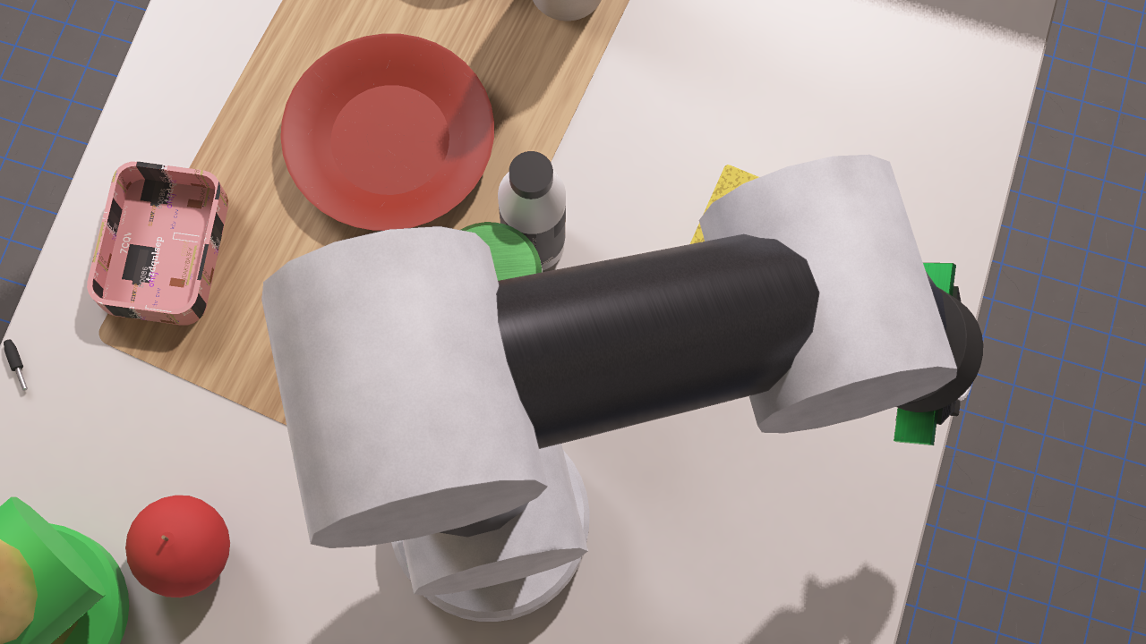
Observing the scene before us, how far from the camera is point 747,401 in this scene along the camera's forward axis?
3.777 feet

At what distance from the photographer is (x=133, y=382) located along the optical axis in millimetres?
1150

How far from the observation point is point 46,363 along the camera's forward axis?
115.3 centimetres

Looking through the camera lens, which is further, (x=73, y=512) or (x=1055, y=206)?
(x=1055, y=206)

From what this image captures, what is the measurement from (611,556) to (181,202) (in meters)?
0.42

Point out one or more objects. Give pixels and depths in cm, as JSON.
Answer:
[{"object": "plug", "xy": [14, 361], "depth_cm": 114.4}, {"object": "bottle", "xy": [535, 204], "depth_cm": 106.1}]

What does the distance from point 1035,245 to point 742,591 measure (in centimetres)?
122.4

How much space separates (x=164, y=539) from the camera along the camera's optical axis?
1.05m

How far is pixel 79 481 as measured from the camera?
1129 millimetres

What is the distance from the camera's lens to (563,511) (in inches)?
36.27

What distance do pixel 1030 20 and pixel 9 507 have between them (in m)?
0.85

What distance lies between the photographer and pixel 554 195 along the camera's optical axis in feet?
3.50

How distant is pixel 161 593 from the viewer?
1.07 m

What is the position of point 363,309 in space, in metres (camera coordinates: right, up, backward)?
(-0.090, 0.005, -0.663)

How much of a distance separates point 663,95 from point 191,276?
39.1 centimetres

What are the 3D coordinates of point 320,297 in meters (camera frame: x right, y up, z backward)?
(-0.110, 0.011, -0.671)

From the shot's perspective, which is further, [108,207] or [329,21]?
[329,21]
